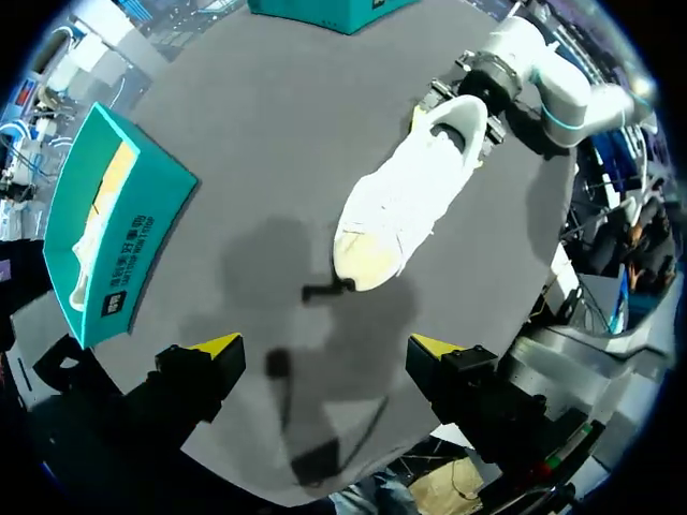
Which one's nearer, the sneaker seen at x=413, y=182 or the spot at pixel x=284, y=170?
sneaker seen at x=413, y=182

Is the spot at pixel x=292, y=244 out past 20cm from the camera?
yep

Where along the depth axis is the spot at pixel x=266, y=405, counting from the camera? I need it in cm. Just the number.
32.0

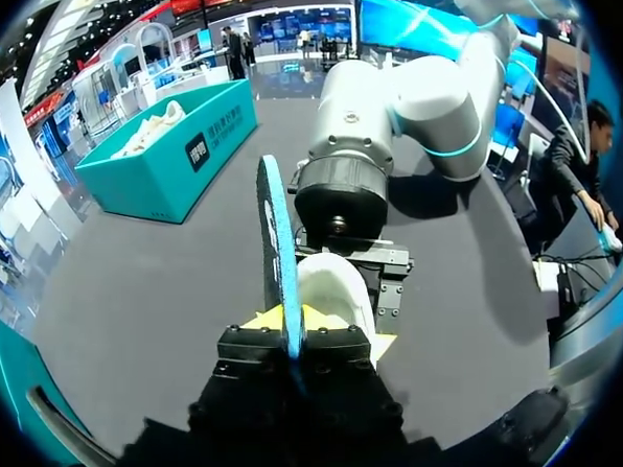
Which one's nearer, the spot at pixel x=170, y=166 or the spot at pixel x=277, y=348?
spot at pixel x=277, y=348

Is the spot at pixel x=320, y=328 out past 20cm from the camera?
nope

Where along the depth axis is the spot at pixel x=213, y=257, counting from the camera? I need it in cm. Just the number.
27.9

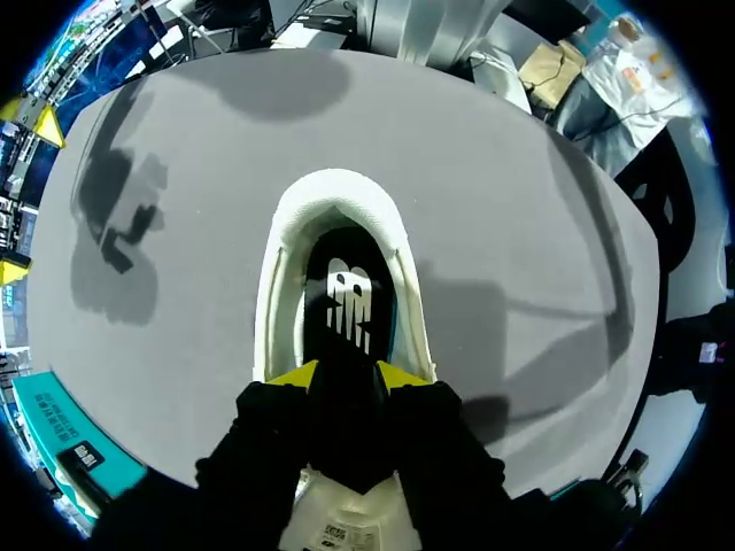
Which one's nearer, the black insole seen at x=350, y=301 or the spot at pixel x=164, y=167?
black insole seen at x=350, y=301

Is the spot at pixel x=271, y=358 out past 5cm from the camera?
yep

Where along the depth axis is the spot at pixel x=224, y=303, counting from the camera? I need it in cm. Just the number.
18.3

